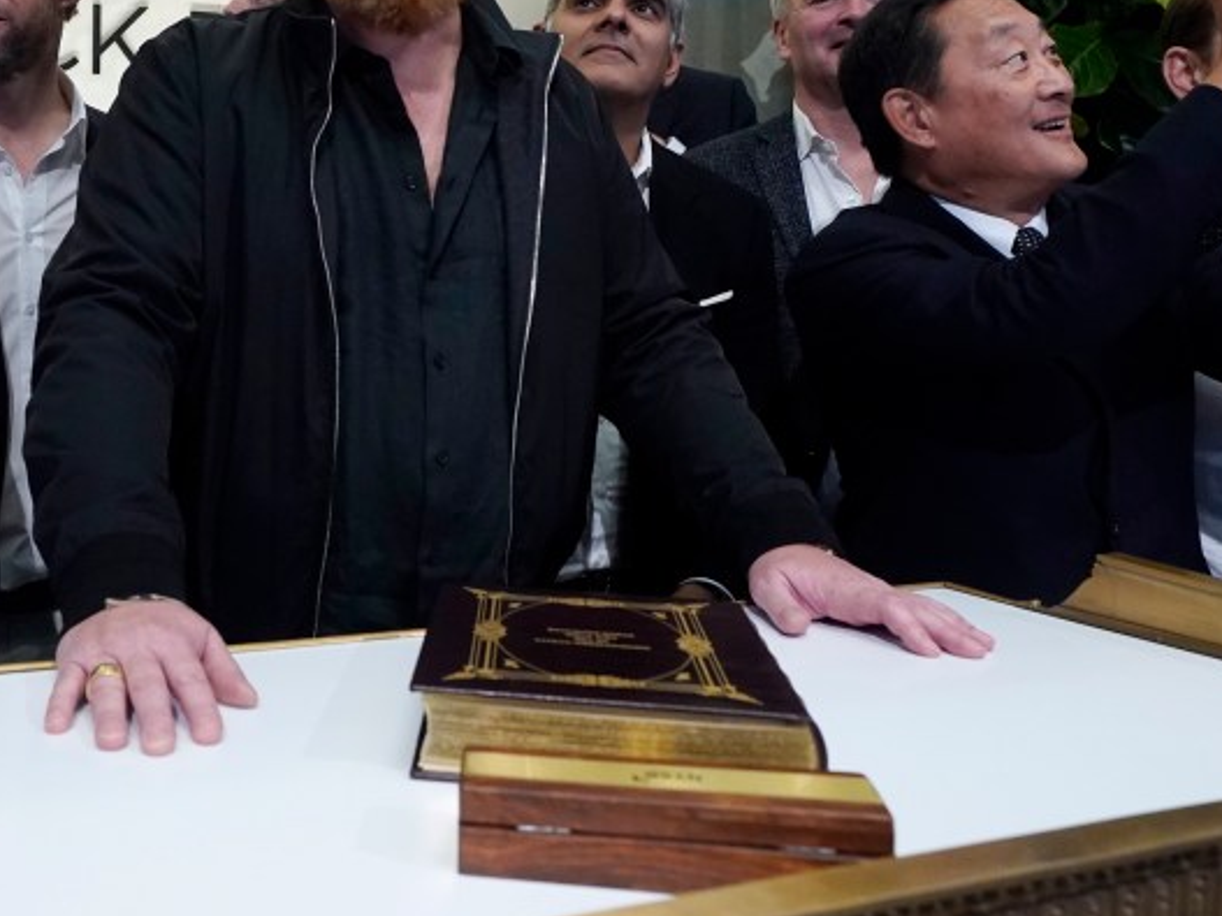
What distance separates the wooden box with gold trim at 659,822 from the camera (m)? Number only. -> 1.07
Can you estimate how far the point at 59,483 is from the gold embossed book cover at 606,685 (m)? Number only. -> 0.49
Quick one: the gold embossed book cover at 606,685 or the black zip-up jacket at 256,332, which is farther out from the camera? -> black zip-up jacket
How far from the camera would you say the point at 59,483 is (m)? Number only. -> 1.50
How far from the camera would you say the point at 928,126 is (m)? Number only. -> 2.05
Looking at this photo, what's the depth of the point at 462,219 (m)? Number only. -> 1.79
